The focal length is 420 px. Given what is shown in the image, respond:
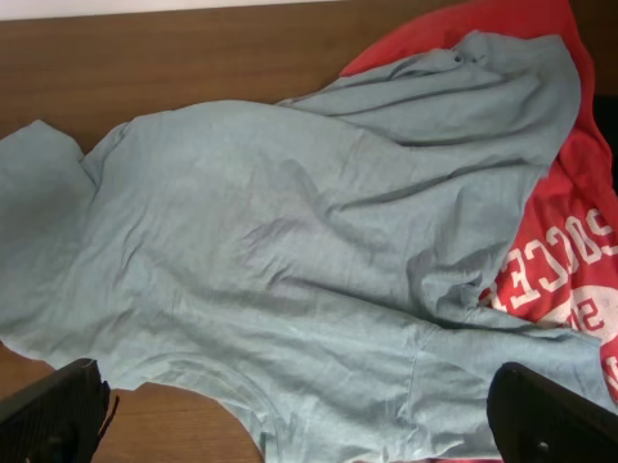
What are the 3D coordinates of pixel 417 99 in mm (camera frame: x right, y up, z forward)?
(119, 145, 462)

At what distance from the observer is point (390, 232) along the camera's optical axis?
45.2cm

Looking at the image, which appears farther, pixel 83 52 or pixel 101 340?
pixel 83 52

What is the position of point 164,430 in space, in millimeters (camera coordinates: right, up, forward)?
(-135, -185, 383)

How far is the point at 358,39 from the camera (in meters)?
0.541

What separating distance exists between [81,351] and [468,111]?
18.60 inches

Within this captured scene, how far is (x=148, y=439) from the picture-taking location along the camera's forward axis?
38.0cm

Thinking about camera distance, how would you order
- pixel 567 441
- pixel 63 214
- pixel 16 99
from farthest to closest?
pixel 16 99
pixel 63 214
pixel 567 441

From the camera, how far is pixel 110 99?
49.8cm

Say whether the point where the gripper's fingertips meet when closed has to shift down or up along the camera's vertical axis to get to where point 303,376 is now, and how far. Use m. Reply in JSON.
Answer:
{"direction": "down", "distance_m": 0.105}

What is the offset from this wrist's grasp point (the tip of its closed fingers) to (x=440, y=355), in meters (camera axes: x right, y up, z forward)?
(0.124, -0.079, 0.291)

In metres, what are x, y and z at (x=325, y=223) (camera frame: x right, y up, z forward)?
(0.017, 0.009, 0.454)

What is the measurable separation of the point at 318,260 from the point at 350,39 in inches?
11.80

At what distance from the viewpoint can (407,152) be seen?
43.4cm

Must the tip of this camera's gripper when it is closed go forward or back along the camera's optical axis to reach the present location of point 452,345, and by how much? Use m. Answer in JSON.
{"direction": "forward", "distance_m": 0.284}

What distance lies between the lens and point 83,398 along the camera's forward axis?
8.5cm

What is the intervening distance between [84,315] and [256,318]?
174 mm

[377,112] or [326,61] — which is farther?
[326,61]

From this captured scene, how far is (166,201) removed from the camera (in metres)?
0.456

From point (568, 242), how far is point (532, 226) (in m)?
0.039

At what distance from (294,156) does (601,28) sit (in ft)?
1.466

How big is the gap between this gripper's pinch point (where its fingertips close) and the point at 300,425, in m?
0.329

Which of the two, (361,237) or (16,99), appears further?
(16,99)

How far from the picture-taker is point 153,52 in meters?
0.523

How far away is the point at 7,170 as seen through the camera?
0.463m

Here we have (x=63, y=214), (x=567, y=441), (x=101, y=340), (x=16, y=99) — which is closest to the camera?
(x=567, y=441)

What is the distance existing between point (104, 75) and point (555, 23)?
570 mm
